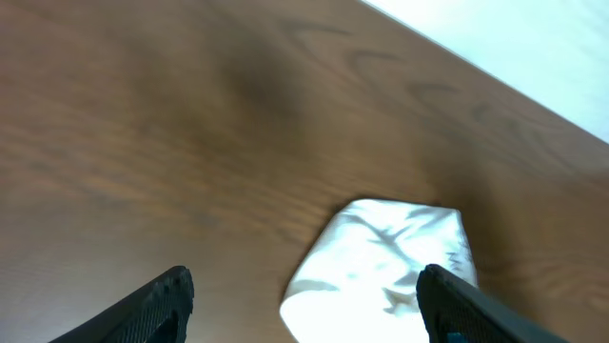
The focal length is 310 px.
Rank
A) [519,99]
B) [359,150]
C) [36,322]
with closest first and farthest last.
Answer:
1. [36,322]
2. [359,150]
3. [519,99]

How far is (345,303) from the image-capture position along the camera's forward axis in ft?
0.94

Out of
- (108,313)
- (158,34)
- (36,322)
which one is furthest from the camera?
(158,34)

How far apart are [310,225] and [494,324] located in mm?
274

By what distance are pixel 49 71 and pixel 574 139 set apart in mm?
846

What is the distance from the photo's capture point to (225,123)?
316 millimetres

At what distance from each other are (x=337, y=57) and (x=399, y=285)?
281mm

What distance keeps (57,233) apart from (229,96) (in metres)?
0.19

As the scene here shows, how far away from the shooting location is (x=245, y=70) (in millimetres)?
338

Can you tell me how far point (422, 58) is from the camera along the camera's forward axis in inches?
18.56

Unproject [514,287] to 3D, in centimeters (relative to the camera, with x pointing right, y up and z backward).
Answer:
(30.7, -17.0, -45.3)

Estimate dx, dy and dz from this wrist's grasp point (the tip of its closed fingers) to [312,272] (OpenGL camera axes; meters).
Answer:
(0.006, -0.062, -0.198)

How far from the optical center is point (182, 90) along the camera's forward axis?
0.30 m

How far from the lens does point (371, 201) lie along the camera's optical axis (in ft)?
1.17

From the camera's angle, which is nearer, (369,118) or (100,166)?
(100,166)

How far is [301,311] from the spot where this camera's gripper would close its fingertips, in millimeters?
214

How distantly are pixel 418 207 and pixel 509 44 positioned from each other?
0.31 metres

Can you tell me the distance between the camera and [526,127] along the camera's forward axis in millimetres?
557

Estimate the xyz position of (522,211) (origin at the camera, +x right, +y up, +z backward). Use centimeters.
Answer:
(35.2, -6.3, -49.9)

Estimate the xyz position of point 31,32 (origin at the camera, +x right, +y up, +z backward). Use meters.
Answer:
(-0.233, 0.118, -0.259)

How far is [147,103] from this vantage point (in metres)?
0.29

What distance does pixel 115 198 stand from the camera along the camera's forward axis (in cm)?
26.0

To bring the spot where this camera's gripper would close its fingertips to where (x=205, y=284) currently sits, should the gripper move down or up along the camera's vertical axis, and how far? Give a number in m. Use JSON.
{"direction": "down", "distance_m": 0.067}

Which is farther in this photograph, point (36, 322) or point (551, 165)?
point (551, 165)

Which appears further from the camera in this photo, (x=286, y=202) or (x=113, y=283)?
(x=286, y=202)

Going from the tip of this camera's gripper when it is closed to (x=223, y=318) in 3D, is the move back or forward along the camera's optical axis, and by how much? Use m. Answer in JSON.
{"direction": "forward", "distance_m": 0.181}

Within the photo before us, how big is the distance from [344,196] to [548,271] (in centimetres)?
39.7
